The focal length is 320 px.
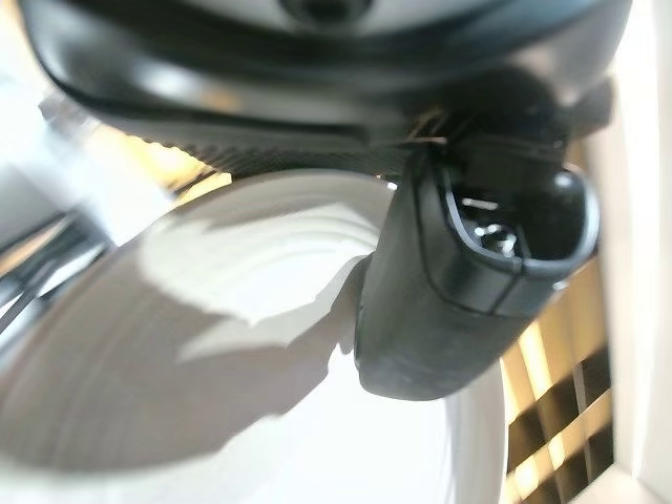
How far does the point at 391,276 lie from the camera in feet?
0.25

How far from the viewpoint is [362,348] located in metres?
0.09

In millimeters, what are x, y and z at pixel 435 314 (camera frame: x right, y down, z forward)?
(18, 10, 68)

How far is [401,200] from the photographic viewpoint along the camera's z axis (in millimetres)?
69

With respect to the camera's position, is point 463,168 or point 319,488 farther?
point 319,488

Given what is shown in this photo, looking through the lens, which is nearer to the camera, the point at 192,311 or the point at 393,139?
the point at 393,139

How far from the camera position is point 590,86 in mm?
63

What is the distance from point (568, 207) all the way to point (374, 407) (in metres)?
0.10

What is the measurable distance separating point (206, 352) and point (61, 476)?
49 millimetres

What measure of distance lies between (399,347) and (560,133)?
60 mm

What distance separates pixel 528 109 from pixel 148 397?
0.440ft

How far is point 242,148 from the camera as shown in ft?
0.24

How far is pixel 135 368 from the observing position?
0.341ft

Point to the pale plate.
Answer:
[210, 378]

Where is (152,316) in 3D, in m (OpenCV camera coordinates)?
(-0.064, 0.017, 0.103)

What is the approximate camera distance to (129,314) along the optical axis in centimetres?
9.8

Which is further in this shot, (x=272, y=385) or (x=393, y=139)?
(x=272, y=385)

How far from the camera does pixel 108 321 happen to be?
0.09 metres
